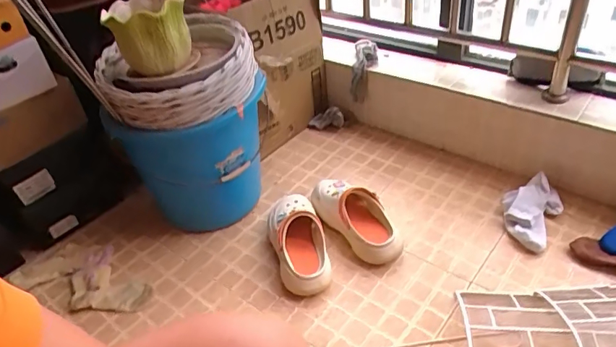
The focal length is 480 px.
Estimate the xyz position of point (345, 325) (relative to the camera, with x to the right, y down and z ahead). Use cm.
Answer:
(7.3, 30.0, 94.4)

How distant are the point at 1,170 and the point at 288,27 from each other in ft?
2.498

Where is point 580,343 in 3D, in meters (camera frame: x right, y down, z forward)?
(0.467, 0.292, 0.822)

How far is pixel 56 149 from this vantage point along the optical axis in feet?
3.569

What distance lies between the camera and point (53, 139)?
1.085m

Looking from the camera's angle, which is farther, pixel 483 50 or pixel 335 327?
pixel 483 50

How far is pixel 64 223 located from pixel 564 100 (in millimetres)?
1215

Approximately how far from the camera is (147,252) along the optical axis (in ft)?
3.738

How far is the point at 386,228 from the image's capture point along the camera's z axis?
1.090 meters

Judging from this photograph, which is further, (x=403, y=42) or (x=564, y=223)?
(x=403, y=42)

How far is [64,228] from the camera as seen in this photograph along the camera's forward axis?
44.74 inches

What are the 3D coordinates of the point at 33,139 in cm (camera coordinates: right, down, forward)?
(-60.6, -7.4, 105.8)

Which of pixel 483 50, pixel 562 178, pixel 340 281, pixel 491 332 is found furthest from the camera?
pixel 483 50

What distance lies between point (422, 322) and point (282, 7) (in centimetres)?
81.1

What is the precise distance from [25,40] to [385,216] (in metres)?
0.828

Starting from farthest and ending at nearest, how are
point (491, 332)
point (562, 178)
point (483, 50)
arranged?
point (483, 50) > point (562, 178) > point (491, 332)

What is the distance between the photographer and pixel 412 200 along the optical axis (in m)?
1.192

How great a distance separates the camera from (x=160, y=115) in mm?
885

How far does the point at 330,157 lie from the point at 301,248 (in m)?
0.341

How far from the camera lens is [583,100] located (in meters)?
1.121

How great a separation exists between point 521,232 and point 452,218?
152mm

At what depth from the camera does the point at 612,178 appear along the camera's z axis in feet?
3.529

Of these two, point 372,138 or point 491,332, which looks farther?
point 372,138
